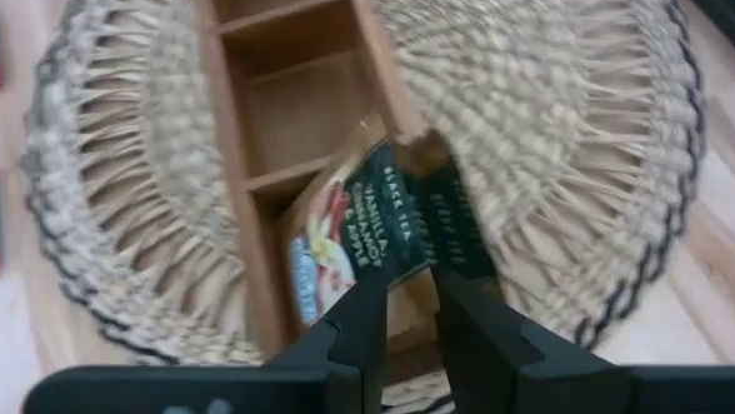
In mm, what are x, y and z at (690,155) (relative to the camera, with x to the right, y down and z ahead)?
(164, -26, 203)

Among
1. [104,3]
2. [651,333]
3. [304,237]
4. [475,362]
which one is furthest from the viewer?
[104,3]

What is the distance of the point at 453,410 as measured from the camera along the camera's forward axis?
0.176 m

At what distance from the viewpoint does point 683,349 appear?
179mm

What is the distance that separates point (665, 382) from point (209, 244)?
0.656 feet

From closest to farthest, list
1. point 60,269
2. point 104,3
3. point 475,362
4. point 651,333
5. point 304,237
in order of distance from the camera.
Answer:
point 475,362 < point 304,237 < point 651,333 < point 60,269 < point 104,3

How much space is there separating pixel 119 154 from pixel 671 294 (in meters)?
0.289

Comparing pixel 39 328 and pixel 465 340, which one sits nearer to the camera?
pixel 465 340

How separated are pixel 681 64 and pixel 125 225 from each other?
0.307 m

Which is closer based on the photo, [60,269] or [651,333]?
[651,333]

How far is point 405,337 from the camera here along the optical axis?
0.110m

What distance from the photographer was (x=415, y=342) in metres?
0.113

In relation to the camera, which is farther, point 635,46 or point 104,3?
point 104,3

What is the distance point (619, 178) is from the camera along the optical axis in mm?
201

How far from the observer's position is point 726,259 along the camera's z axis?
0.623 feet

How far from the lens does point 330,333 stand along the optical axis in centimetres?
6.9

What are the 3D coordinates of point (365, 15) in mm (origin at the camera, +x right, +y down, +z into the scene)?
(-1, -83, 176)

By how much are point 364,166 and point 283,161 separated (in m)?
0.078

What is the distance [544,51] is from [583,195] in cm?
8.5

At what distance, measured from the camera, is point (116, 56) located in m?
0.242

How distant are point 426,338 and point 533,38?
193mm

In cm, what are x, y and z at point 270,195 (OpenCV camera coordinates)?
(-3.9, -0.4, 16.3)

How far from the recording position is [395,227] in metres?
0.121
